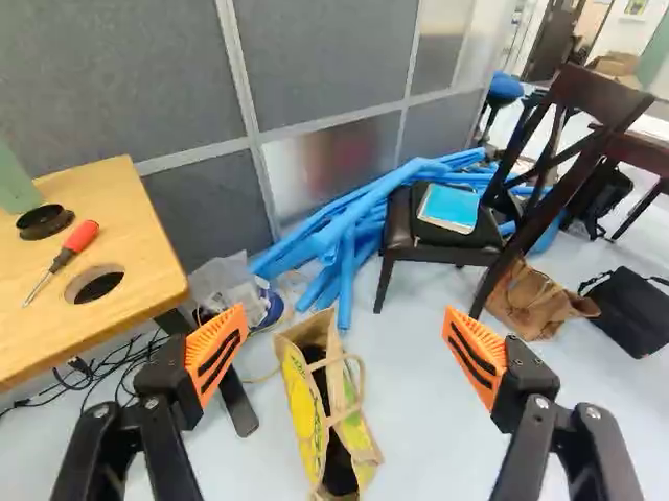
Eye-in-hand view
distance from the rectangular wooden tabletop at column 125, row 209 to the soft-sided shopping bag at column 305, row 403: 0.67 meters
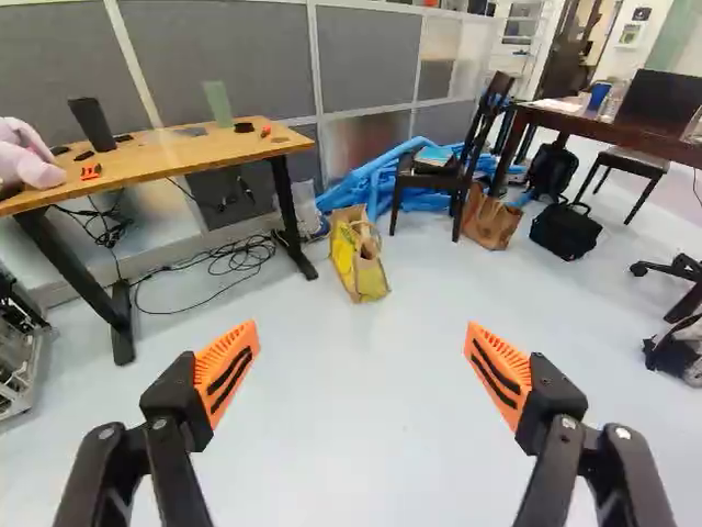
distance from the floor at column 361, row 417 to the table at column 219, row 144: 1.16 meters
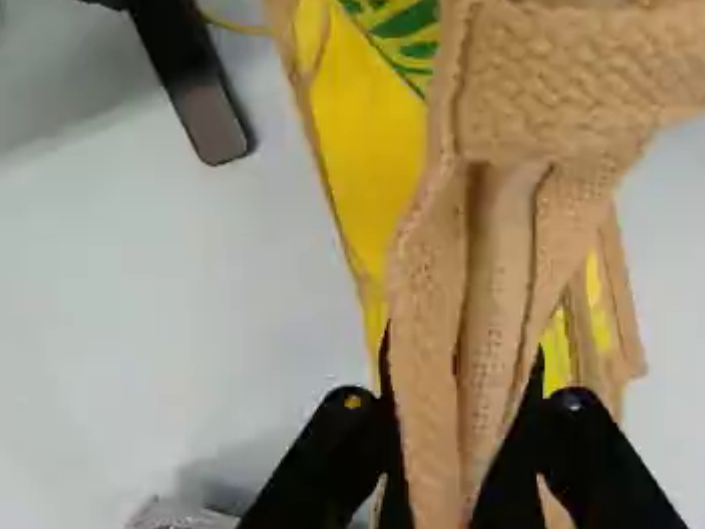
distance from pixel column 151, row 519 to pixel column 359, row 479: 0.70 meters
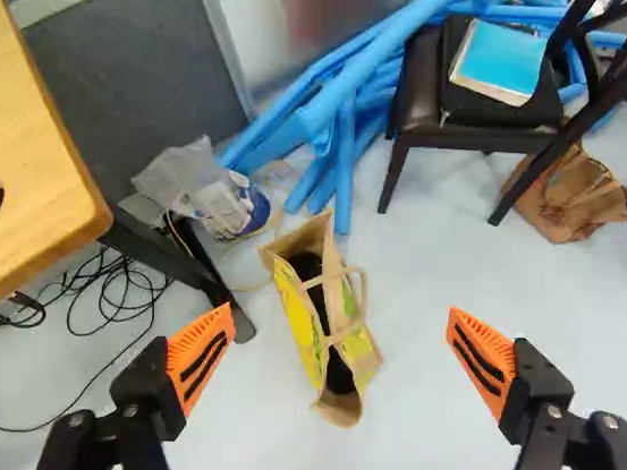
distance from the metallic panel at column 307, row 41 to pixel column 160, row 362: 1.16 meters
